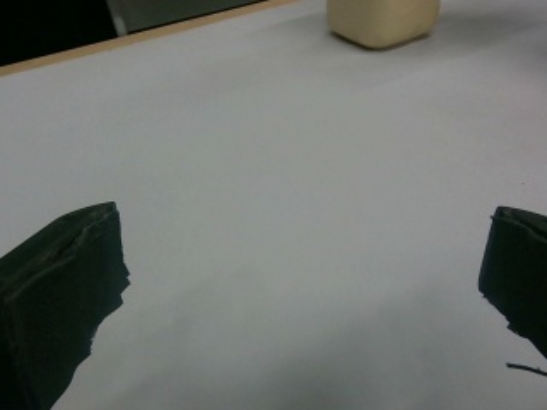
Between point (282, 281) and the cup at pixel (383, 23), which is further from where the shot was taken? cup at pixel (383, 23)
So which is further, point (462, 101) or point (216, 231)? point (462, 101)
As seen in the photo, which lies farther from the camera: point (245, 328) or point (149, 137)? point (149, 137)
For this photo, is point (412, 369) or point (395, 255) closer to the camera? point (412, 369)
